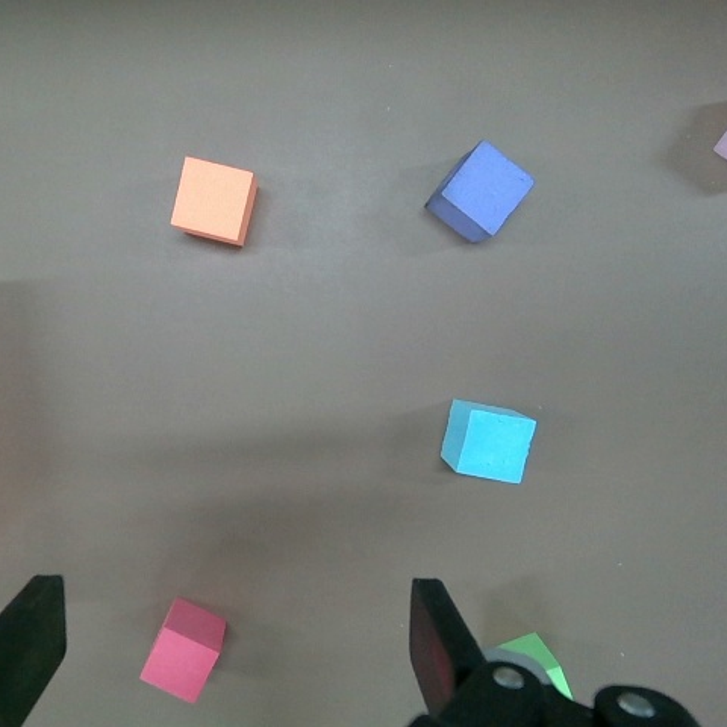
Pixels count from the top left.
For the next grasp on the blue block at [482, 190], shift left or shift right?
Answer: right
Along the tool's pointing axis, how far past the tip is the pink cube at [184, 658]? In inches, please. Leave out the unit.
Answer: 14.2
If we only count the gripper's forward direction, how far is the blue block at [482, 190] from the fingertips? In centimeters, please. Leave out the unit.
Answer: 35.0
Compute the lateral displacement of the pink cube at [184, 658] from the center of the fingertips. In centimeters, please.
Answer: 7.7 left
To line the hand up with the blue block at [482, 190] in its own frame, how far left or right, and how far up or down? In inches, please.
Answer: 7.2 right, then 7.3 up
